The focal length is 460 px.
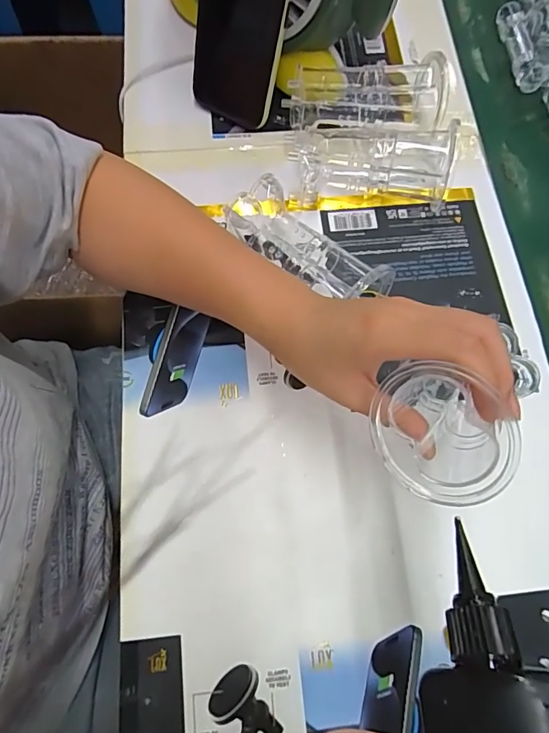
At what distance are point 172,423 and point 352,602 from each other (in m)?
0.179

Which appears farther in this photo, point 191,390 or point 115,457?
point 115,457

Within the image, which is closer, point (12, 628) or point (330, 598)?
point (12, 628)

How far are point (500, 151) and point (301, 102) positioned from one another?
237 mm

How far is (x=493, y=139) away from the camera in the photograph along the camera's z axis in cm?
50.3

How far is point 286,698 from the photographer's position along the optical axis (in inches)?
11.82

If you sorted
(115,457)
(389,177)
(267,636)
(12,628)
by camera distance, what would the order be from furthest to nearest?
(115,457) → (389,177) → (267,636) → (12,628)

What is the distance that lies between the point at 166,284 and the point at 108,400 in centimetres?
17.2

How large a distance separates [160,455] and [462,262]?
0.299 metres

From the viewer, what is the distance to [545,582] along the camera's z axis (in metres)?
0.324

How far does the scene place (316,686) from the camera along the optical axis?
11.89 inches

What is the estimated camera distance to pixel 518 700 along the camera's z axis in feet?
0.550

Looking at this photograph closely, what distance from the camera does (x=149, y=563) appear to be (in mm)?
325

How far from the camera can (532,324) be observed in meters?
0.371

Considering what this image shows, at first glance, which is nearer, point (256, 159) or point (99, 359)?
point (256, 159)

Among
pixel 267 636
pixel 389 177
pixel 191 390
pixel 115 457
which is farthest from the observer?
pixel 115 457

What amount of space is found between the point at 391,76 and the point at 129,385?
13.76 inches

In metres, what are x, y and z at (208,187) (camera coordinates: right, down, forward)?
(-0.062, -0.168, 0.434)

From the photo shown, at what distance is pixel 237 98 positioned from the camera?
529 mm

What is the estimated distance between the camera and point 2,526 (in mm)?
259

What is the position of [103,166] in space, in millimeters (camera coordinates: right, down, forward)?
(-123, -144, 331)

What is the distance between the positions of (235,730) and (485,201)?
456 mm

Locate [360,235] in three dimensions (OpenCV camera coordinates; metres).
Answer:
(0.076, -0.115, 0.406)
